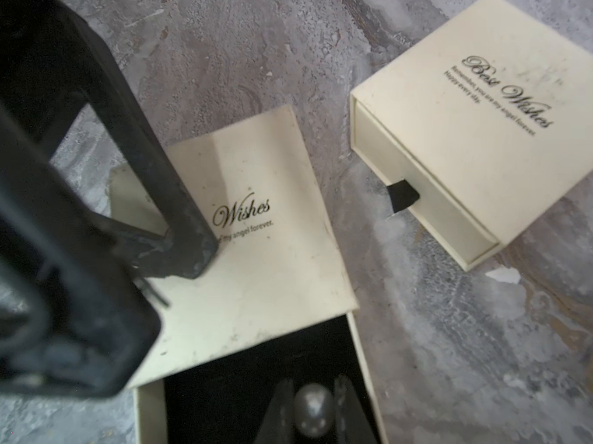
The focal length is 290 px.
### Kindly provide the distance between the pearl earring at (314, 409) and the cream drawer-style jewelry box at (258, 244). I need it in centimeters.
about 5.0 centimeters

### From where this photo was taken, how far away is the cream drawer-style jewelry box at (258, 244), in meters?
about 0.102 meters

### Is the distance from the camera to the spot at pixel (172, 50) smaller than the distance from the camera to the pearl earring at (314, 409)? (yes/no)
no

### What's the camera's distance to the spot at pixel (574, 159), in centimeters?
about 9.3 centimeters

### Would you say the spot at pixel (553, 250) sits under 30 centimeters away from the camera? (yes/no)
yes

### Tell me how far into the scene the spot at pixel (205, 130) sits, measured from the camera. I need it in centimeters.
about 17.4 centimeters

